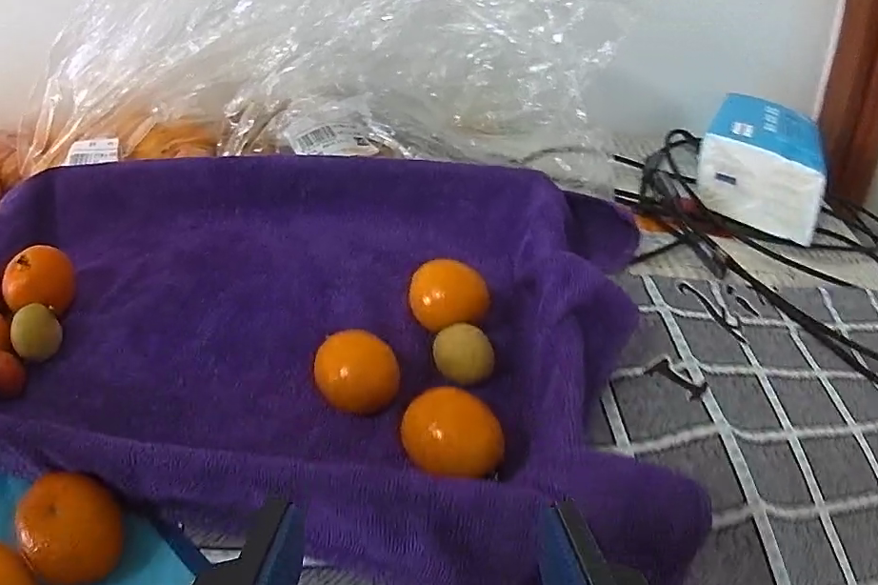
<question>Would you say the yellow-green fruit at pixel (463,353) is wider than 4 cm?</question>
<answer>no</answer>
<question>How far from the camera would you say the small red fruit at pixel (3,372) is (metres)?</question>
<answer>It's about 0.220 m away.</answer>
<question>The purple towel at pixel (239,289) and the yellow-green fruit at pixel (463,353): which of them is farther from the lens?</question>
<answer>I'd go with the purple towel.</answer>
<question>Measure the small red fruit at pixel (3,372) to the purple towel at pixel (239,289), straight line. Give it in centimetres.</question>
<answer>Approximately 12.5 cm.</answer>
